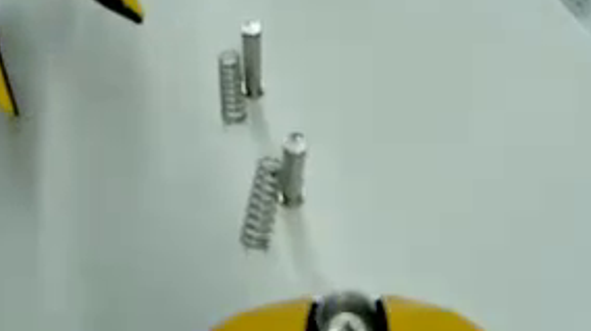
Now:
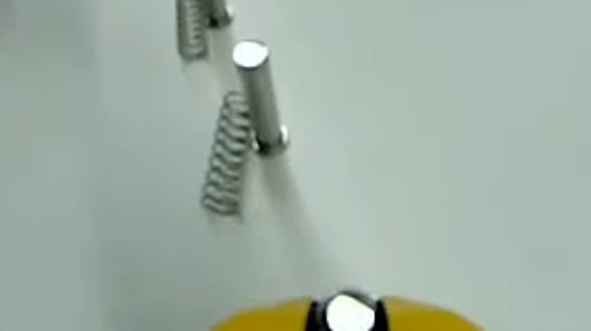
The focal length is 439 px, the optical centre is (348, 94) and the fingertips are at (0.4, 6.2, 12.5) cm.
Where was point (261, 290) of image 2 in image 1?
[265, 296]
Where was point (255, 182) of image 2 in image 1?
[280, 227]
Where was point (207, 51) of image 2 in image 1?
[245, 116]
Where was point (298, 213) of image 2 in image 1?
[311, 255]
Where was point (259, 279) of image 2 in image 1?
[271, 294]
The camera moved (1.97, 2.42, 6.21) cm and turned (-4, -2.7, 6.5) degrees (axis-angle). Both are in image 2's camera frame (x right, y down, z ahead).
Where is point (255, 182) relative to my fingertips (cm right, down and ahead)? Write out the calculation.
Same point in image 1: (280, 227)
Lens distortion: small
With the camera's turn undone = (280, 227) rotated by (4, 2.7, -6.5) degrees = (315, 199)
Shift in x = 315 - 255 = 60 px
Pixels from centre = 315 - 348 = -33 px
Depth = (focal length × move right - pixels from centre × move ahead) / shift = (439 × 1.97 - (-33) × 6.21) / 60 = (864.83 - (-204.93)) / 60 = 1069.76 / 60 = 17.8 cm
Right of the camera ≈ -3.9 cm
Down from the camera ≈ 3.7 cm
From the fingertips = (right, down, depth) - fingertips = (-3.9, 3.7, 17.8) - (0.4, 6.2, 12.5) = (-4.3, -2.5, 5.3) cm
Between the fingers? no
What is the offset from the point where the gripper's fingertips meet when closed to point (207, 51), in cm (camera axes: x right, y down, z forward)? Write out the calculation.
Same point in image 1: (245, 116)
Lens distortion: small
With the camera's turn undone = (245, 116) rotated by (4, 2.7, -6.5) degrees = (268, 96)
Shift in x = 268 - 207 = 61 px
Pixels from centre = 268 - 348 = -80 px
Depth = (focal length × move right - pixels from centre × move ahead) / shift = (439 × 1.97 - (-80) × 6.21) / 61 = (864.83 - (-496.8)) / 61 = 1361.63 / 61 = 22.3 cm
Right of the camera ≈ -7.5 cm
Down from the camera ≈ -2.3 cm
From the fingertips = (right, down, depth) - fingertips = (-7.5, -2.3, 22.3) - (0.4, 6.2, 12.5) = (-7.9, -8.5, 9.8) cm
Between the fingers? no
